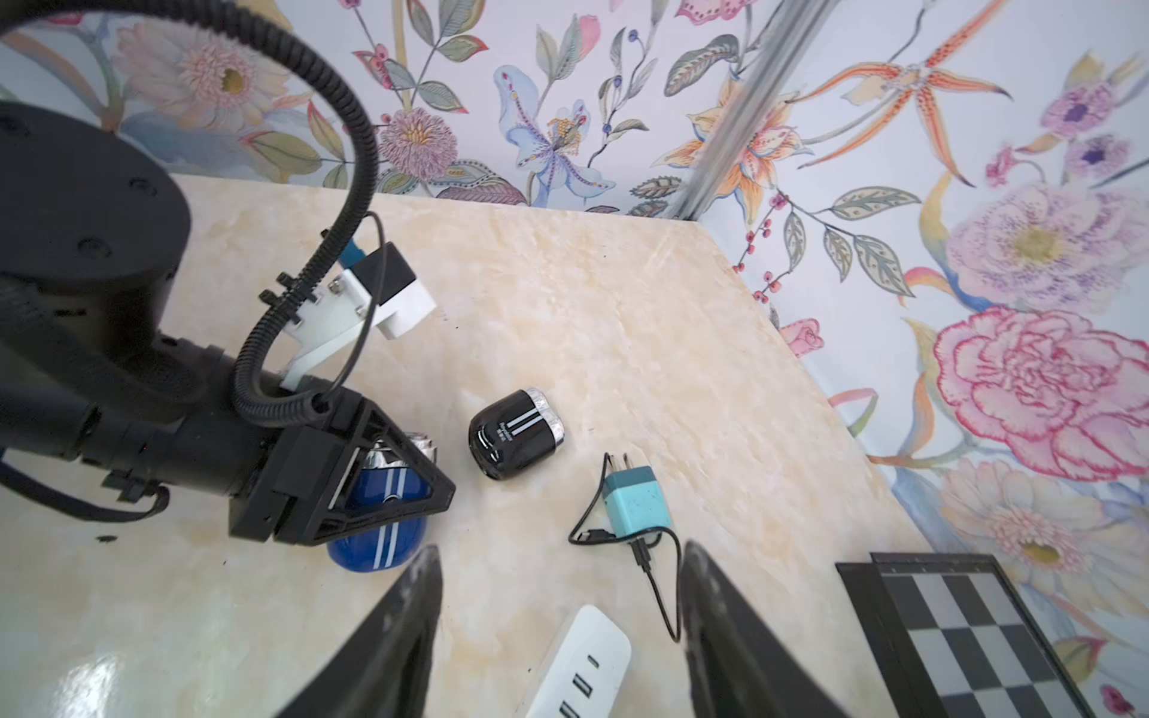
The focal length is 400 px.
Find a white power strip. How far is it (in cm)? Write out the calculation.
Position in the image: (588, 662)
Edges: (549, 657), (617, 693)
Size in pixels = √((617 - 549)² + (693 - 657)²) = 77 px
Actual size ≈ 4.4 cm
Depth = focal length · actual size / size in pixels = 400 · 4.4 / 77 = 22.9 cm
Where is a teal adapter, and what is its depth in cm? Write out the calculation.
Position in the image: (632, 492)
Edges: (606, 505), (660, 490)
Size in pixels = √((660 - 606)² + (505 - 490)²) = 56 px
Actual size ≈ 4.5 cm
Depth = focal length · actual size / size in pixels = 400 · 4.5 / 56 = 32.1 cm
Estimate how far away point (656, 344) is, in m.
0.47
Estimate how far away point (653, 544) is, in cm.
32.2
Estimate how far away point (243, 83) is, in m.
0.40
